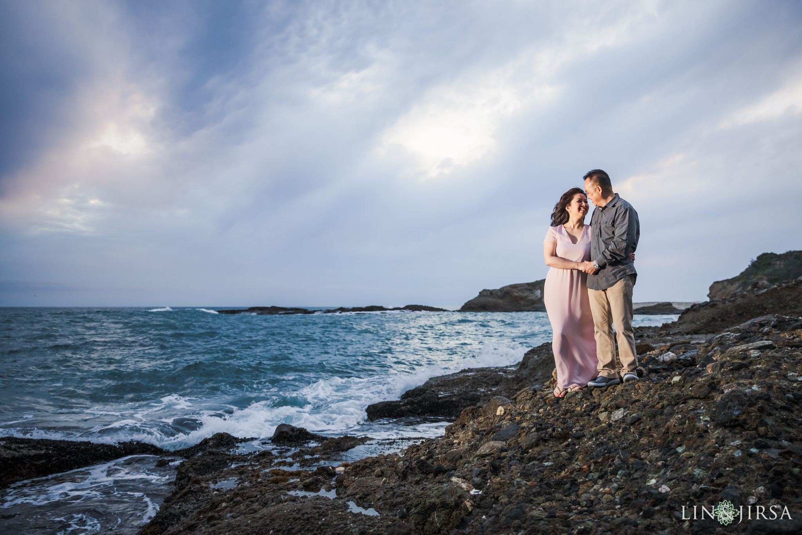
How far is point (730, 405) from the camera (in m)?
2.71
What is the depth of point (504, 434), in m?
3.93
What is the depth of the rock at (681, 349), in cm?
515.6
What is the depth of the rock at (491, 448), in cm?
369.5
